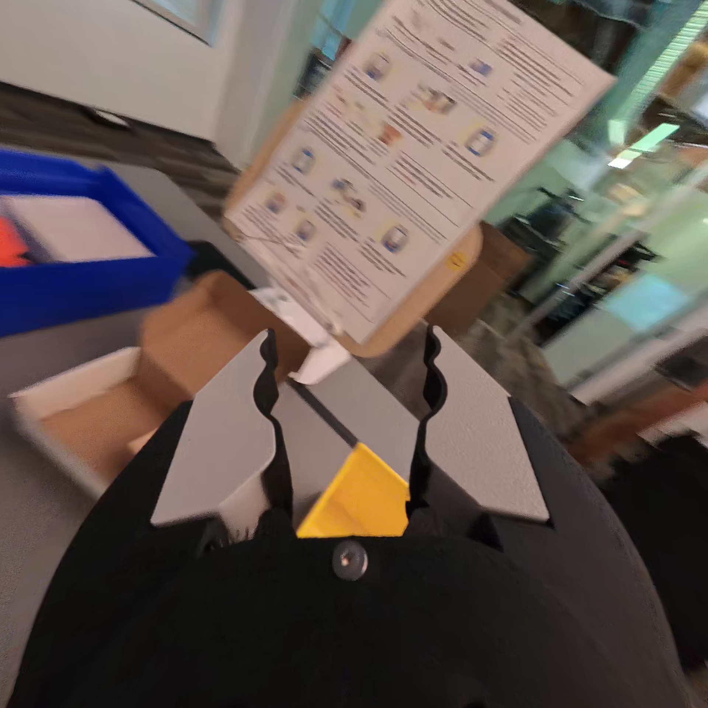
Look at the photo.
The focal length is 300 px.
The z-distance from the camera to the point at [635, 379] is 3.499 metres.
The z-distance from the camera to the point at [219, 125] is 2.961 metres.
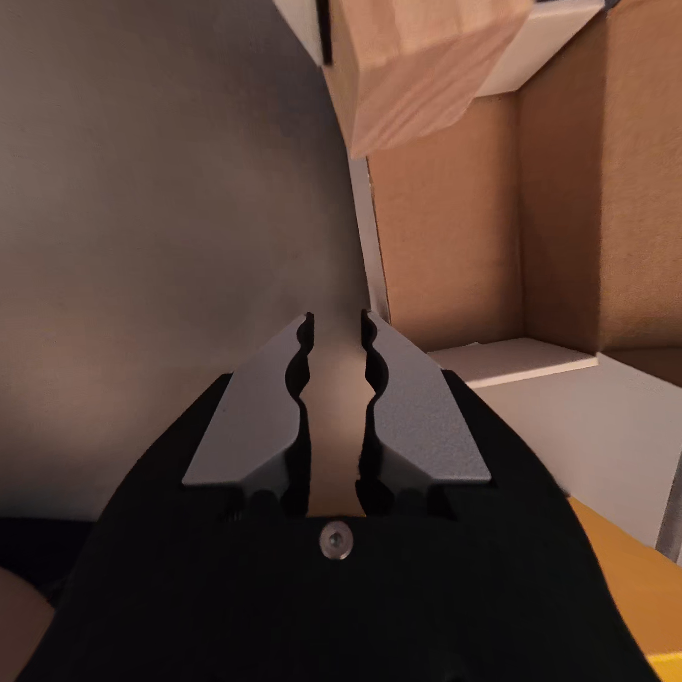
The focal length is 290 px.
The z-distance from the camera to the point at [367, 501] is 0.213 metres.
The z-distance from the camera to the point at [23, 288] is 0.169 metres.
